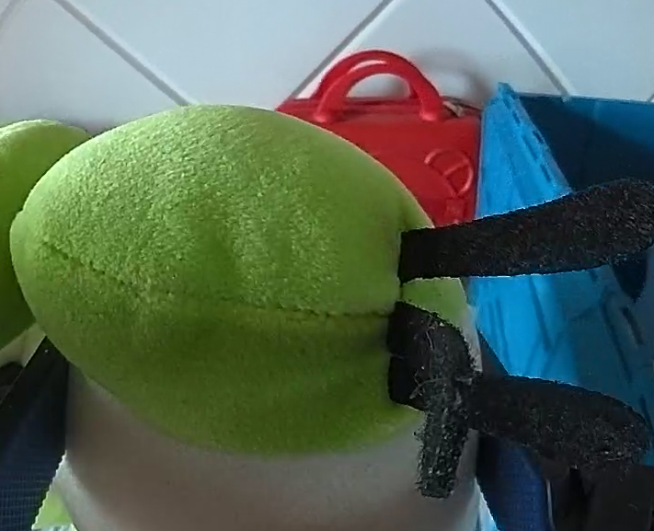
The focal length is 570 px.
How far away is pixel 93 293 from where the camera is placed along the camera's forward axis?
0.289 feet

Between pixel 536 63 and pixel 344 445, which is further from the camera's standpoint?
pixel 536 63

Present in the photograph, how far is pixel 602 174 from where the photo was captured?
23.59 inches

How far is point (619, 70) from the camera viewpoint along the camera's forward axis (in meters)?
0.779

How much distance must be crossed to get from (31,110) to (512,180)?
737 mm

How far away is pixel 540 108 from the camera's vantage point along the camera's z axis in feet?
1.888

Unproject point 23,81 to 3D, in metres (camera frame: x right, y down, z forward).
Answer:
(-0.476, -0.279, 0.765)

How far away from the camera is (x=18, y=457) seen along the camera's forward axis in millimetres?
86

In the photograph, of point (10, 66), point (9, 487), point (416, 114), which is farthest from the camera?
point (10, 66)

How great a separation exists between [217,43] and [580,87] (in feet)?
1.847

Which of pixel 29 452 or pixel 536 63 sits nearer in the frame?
pixel 29 452

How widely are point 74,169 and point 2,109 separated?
87.0 centimetres

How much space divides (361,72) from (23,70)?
20.89 inches

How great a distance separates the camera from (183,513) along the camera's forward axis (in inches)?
3.99

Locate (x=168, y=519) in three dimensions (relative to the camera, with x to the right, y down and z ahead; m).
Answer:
(-0.030, 0.052, 0.102)

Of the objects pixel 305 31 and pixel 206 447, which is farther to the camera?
pixel 305 31

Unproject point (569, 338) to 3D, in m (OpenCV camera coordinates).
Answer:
(0.126, 0.041, 0.275)

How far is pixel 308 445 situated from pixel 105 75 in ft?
2.658

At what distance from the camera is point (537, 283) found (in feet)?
1.119

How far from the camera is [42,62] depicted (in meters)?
0.750

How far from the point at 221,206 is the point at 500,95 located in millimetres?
531

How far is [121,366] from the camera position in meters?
0.092

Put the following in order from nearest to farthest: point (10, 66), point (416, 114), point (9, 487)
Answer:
point (9, 487), point (416, 114), point (10, 66)
